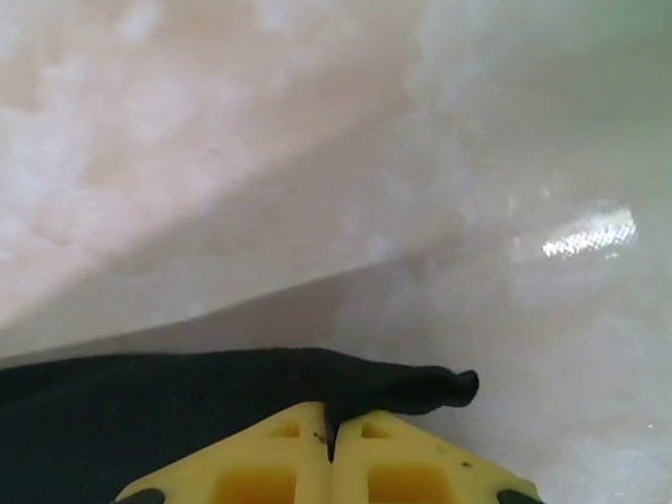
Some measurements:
Estimate, in the real 3D scene, the distance from pixel [48, 125] to pixel [566, 426]. A rough figure will do.
20 centimeters
How far back from the lens is pixel [515, 27]? A rough figure will do.
15 centimeters
Using depth, how far is pixel [226, 385] from pixel [468, 380]? A rough figure will do.
8 centimeters
How far do you reckon pixel [479, 240] is from pixel [515, 27]? A rough figure will do.
6 centimeters
Looking at this photo, what's the depth of pixel [266, 397]? A rough figure will do.
17 centimeters
